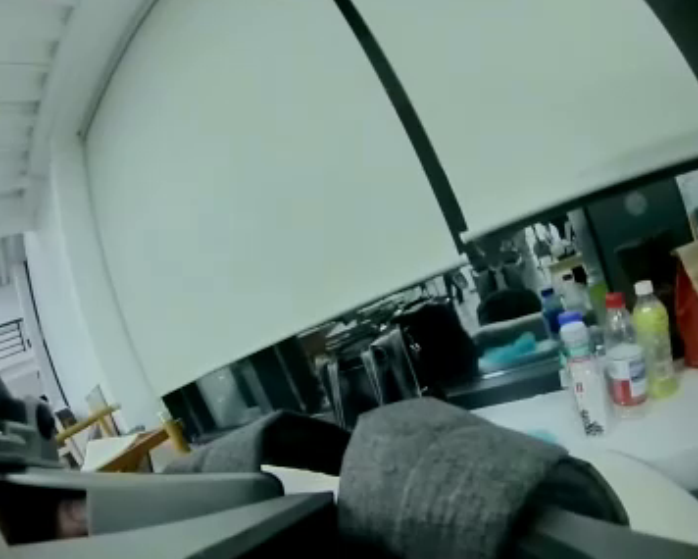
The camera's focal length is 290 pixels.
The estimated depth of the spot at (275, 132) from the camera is 0.766 m.
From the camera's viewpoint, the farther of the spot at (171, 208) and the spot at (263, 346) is the spot at (171, 208).
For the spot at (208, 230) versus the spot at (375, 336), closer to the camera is the spot at (375, 336).
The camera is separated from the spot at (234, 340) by 0.937 m.
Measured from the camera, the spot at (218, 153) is 0.889 m away.
